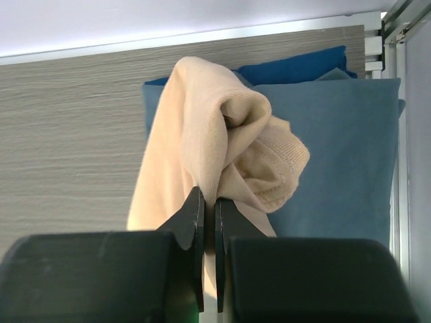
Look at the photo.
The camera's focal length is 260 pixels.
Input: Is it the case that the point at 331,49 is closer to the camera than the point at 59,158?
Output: Yes.
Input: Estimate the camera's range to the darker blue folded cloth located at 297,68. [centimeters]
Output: The darker blue folded cloth located at 297,68 has a depth from the camera of 28.4 cm.
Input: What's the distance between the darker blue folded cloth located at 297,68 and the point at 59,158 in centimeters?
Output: Straight-line distance, the darker blue folded cloth located at 297,68 to the point at 59,158: 34.3 cm.
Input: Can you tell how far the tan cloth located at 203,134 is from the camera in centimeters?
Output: From where the picture was taken, the tan cloth located at 203,134 is about 12.5 cm away.
